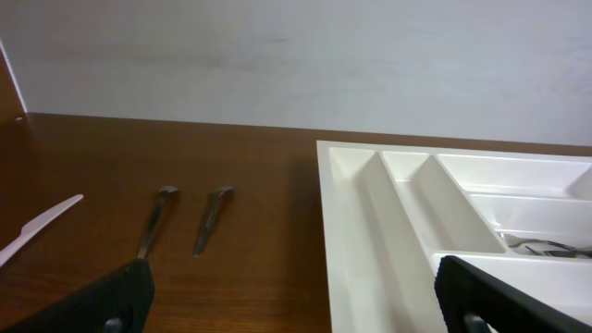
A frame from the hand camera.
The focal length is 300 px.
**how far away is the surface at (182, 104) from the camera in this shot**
Roughly 60.1cm from the viewpoint.

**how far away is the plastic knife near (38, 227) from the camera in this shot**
Roughly 33.8cm from the viewpoint.

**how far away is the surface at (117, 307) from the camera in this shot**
Roughly 7.7cm from the viewpoint.

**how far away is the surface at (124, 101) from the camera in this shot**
Roughly 59.7cm from the viewpoint.

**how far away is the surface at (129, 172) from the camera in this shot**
Roughly 44.7cm from the viewpoint.

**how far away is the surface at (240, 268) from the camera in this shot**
Roughly 30.9cm from the viewpoint.

